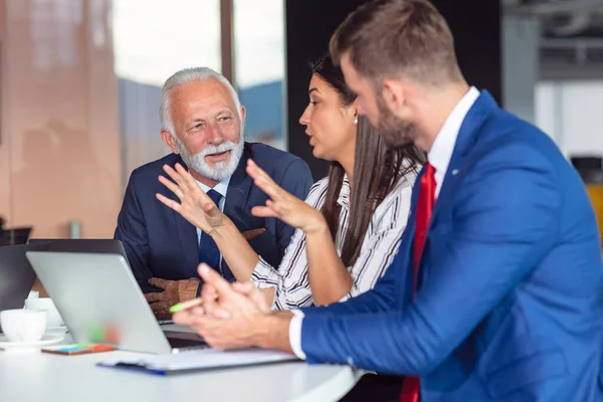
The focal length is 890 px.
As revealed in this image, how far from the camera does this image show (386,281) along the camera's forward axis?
216 centimetres

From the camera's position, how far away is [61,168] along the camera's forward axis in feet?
18.2

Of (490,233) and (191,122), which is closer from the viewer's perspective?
(490,233)

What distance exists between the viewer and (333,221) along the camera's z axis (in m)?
2.66

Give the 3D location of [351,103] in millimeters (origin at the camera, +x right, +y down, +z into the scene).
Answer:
(145, -286, 2607)

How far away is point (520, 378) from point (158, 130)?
4.42 meters

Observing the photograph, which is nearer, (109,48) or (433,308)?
(433,308)

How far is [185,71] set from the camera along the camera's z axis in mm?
3389

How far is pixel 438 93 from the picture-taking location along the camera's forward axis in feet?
5.95

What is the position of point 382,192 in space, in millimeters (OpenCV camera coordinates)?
(228, -24, 2516)

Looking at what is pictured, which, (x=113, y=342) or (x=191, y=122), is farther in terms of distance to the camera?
(x=191, y=122)

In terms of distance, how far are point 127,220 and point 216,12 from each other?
296cm

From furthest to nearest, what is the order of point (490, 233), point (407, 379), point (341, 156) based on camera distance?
point (341, 156) → point (407, 379) → point (490, 233)

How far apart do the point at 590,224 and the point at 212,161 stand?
5.75ft

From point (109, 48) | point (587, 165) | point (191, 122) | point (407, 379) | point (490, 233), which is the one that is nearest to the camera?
point (490, 233)

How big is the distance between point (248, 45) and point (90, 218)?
64.1 inches

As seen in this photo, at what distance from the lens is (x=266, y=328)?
176 cm

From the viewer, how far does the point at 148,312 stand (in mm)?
1850

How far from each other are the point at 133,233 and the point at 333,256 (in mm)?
1281

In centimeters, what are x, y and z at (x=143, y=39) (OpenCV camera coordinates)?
(-102, -104, 575)

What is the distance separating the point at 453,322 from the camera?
1.62 meters

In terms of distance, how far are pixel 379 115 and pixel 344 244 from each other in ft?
2.48

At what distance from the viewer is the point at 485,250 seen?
1604mm
